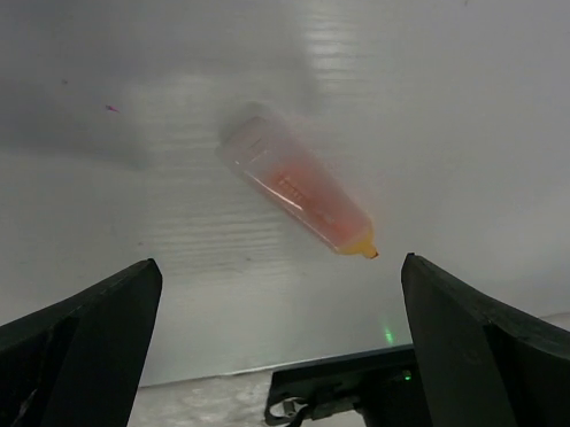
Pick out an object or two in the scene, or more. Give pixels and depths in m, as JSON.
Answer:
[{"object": "marker", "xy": [297, 185], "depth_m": 0.194}]

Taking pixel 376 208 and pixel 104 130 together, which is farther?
pixel 376 208

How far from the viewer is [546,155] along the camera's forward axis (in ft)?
0.748

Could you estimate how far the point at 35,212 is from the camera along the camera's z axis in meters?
0.178

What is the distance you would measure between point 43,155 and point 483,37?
168 millimetres

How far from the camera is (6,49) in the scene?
0.134 meters

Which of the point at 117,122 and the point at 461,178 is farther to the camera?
the point at 461,178

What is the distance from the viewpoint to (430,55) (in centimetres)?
17.0

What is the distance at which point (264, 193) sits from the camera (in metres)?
0.199

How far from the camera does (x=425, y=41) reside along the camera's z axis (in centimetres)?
16.6

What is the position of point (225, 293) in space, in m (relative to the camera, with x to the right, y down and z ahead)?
(-0.032, 0.043, 0.245)

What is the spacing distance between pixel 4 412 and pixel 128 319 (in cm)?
5.1

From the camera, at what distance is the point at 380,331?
1.048 ft

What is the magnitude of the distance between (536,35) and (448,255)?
5.36 inches

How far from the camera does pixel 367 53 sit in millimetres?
163

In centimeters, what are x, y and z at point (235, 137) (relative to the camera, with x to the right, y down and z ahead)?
(-1.9, -2.9, 17.5)

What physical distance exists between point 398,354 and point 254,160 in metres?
0.222

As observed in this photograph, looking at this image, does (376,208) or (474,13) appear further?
(376,208)
